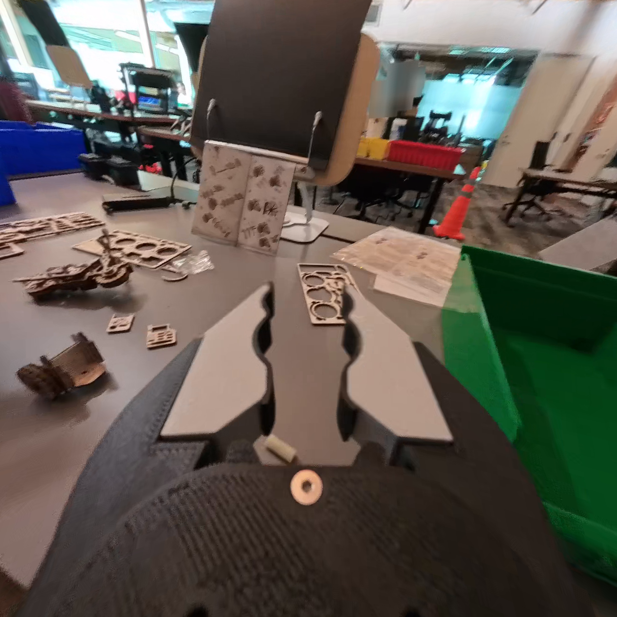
[INFO] estimated depth of the surface at <498, 460>: 0.06 m
[INFO] extra camera distance the surface at <120, 22> compared to the surface at <67, 495>: 4.72 m
[INFO] the surface at <425, 151> distance from lens: 1.52 m
[INFO] estimated depth of the surface at <78, 4>: 4.56 m
